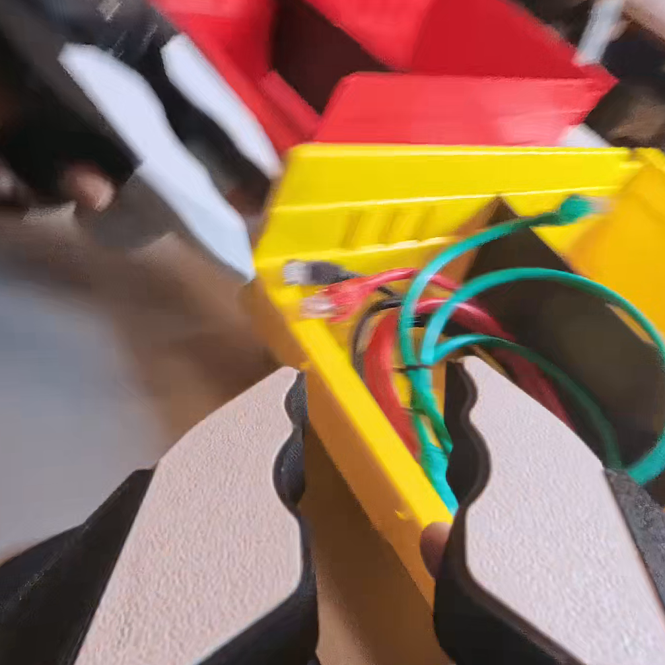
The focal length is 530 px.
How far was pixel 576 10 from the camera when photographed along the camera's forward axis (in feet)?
6.225

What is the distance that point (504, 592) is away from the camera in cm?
6.5

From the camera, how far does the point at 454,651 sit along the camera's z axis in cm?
6.8

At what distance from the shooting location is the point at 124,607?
68mm

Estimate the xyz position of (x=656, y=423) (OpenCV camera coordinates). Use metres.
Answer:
(0.164, 0.048, 0.247)

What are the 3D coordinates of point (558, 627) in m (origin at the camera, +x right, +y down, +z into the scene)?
(0.029, 0.038, 0.059)

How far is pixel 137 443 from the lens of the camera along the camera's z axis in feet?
0.769

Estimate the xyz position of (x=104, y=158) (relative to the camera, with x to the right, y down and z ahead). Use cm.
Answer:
(-7.7, -5.6, 20.5)

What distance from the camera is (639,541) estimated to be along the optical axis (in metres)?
0.071

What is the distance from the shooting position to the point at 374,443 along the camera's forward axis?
19.4cm

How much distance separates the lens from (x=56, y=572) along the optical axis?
2.91 inches

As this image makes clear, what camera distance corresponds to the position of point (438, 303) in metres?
0.287
